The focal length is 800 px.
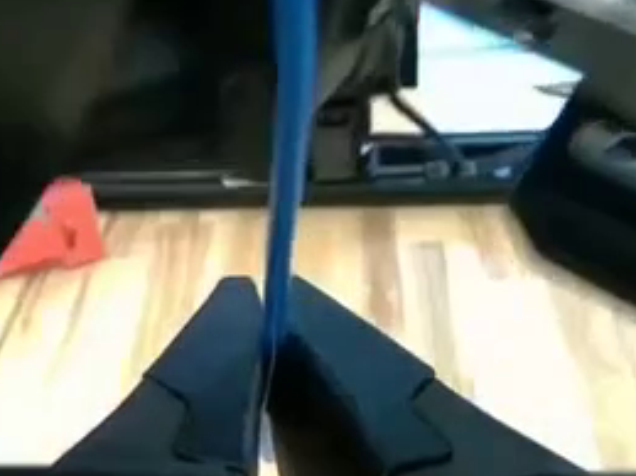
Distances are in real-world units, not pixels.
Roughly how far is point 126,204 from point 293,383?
1.858 feet

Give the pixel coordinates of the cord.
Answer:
(283, 23)

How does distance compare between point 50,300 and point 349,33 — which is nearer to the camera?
point 349,33

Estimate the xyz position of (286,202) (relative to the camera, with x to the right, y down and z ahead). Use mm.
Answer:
(-4, -4, 94)

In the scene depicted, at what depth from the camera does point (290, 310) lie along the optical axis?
9.3 centimetres

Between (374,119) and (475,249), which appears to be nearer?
(475,249)

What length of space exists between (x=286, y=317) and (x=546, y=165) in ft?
0.130

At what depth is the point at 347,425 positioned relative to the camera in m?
0.067

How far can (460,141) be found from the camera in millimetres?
644

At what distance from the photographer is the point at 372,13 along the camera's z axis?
86 mm

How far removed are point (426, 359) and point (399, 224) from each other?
13.1 centimetres

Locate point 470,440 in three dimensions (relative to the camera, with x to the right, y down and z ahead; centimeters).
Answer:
(1.1, 1.6, 6.6)

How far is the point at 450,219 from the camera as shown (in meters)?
0.599

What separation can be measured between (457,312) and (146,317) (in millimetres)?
198

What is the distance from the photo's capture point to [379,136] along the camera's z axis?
641mm

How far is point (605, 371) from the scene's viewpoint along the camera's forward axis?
48.3 centimetres

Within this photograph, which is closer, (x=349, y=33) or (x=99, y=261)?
(x=349, y=33)

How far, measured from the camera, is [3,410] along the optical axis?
1.516 ft
